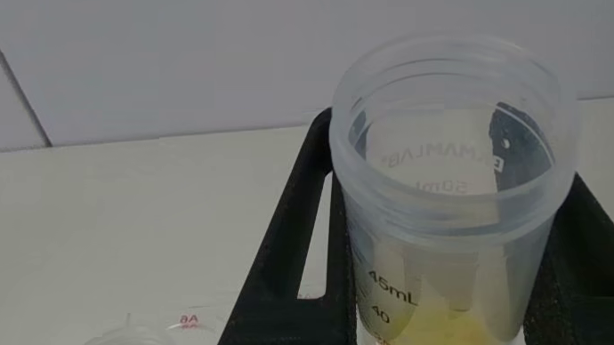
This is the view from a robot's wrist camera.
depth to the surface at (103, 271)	34 cm
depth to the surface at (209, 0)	32 cm
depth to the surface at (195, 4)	32 cm
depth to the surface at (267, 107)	38 cm
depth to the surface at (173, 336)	31 cm
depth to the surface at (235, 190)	37 cm
